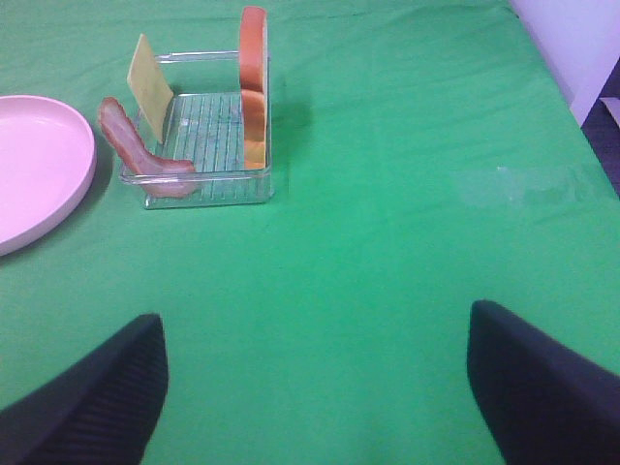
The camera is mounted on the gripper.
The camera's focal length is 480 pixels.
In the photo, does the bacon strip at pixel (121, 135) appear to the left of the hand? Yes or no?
yes
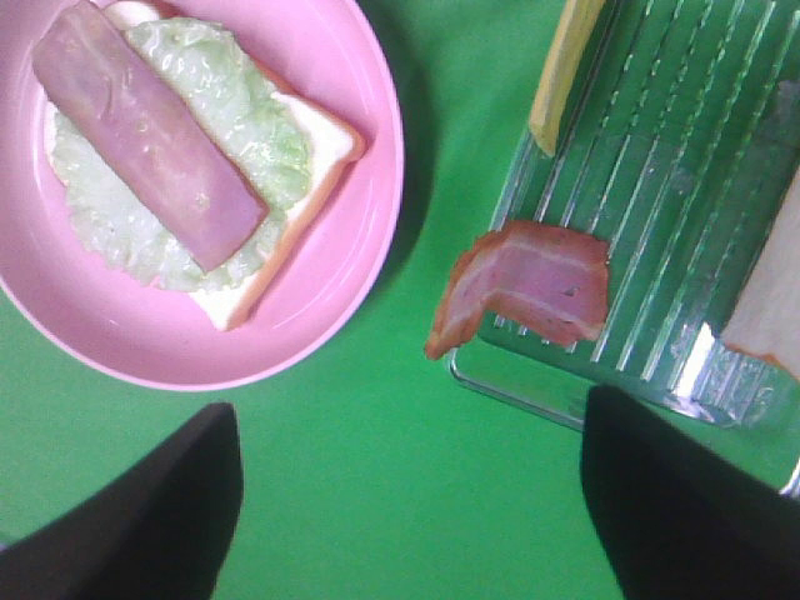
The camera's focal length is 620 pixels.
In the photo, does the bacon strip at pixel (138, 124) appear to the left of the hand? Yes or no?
yes
